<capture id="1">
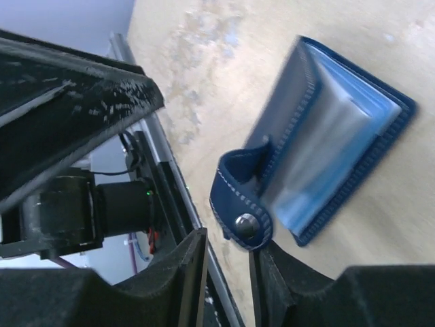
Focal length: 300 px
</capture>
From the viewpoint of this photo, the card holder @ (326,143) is 16 cm away.
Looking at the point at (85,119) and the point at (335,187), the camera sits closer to the point at (85,119).
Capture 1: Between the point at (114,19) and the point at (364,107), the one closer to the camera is the point at (364,107).
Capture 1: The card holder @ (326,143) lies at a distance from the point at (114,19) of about 44 cm.
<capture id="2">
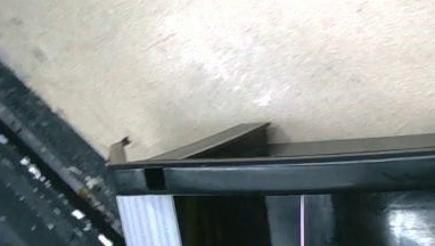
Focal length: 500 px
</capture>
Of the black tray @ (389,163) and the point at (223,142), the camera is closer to the black tray @ (389,163).
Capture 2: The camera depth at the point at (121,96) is 25 cm.
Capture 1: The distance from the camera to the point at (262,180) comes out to 16 cm.
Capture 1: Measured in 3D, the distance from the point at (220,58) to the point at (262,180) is 14 cm.
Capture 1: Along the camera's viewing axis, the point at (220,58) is 26 cm out.
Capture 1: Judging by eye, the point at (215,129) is 27 cm from the camera.
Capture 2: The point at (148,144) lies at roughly 25 cm from the camera.
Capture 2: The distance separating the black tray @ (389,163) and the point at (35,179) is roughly 22 cm.
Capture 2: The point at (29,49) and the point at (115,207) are 9 cm apart.
